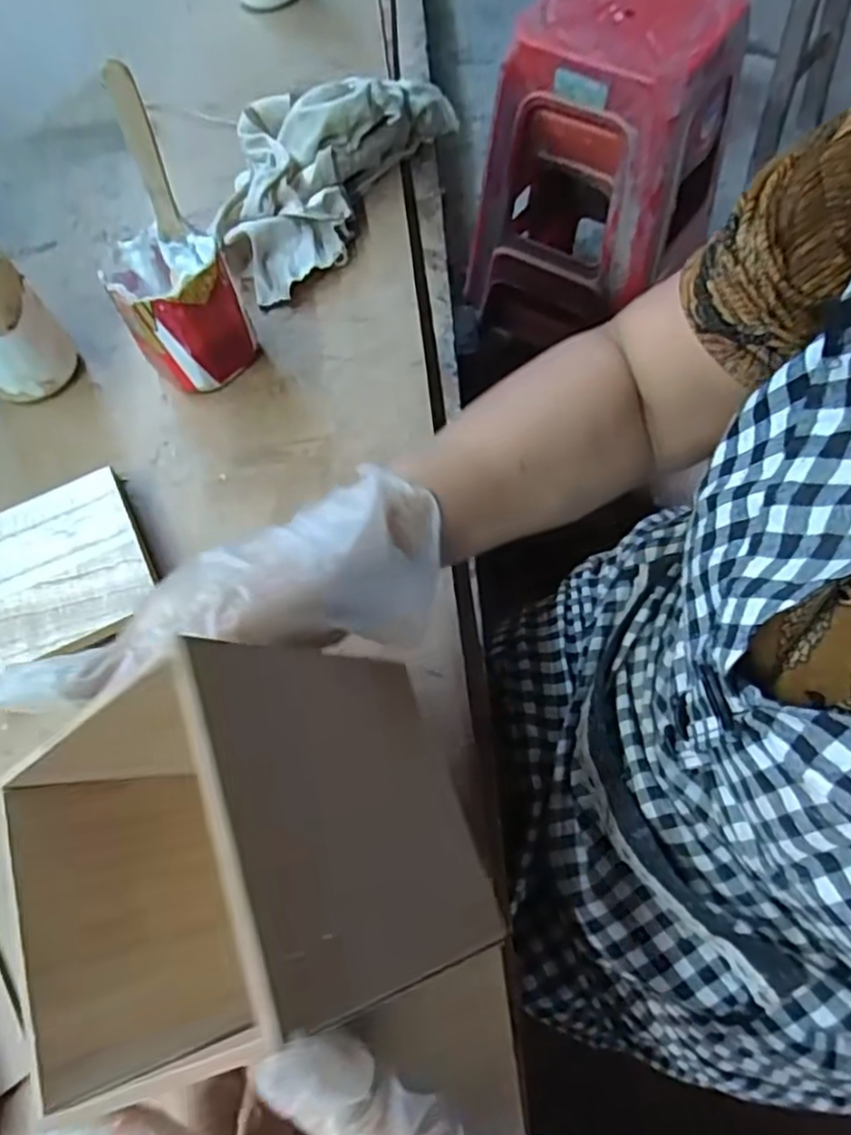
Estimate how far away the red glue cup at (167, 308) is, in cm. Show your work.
Edges: (142, 232), (227, 385)
Actual size ≈ 11.2 cm
Size in pixels = sqrt((227 - 142)^2 + (385 - 232)^2) = 175 px
Focal length ≈ 680 px
Depth = focal length * actual size / size in pixels = 680 * 11.2 / 175 = 43.5 cm
